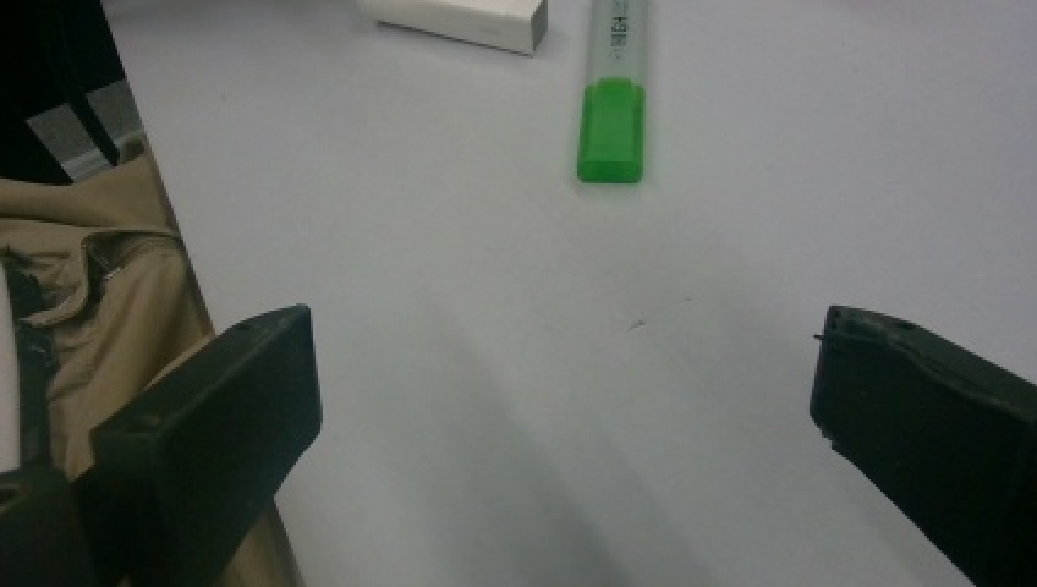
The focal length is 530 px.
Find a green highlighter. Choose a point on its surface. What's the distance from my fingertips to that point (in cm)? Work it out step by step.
Where the fingertips would meet: pixel (559, 323), depth ~ 11.2 cm
Green highlighter: pixel (610, 165), depth ~ 19.3 cm
Forward = object depth - fingertip depth = 19.3 - 11.2 = 8.1 cm
Right of the fingertips ~ 2.5 cm
Down from the fingertips ~ -5.3 cm
Distance = sqrt(forward**2 + right**2 + down**2) = sqrt(8.1**2 + 2.5**2 + (-5.3)**2) = 10.0 cm
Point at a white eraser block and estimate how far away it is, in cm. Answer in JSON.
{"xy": [495, 30], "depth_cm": 23.7}
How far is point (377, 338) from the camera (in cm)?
17.9
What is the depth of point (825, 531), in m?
0.136
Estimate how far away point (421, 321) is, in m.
0.180
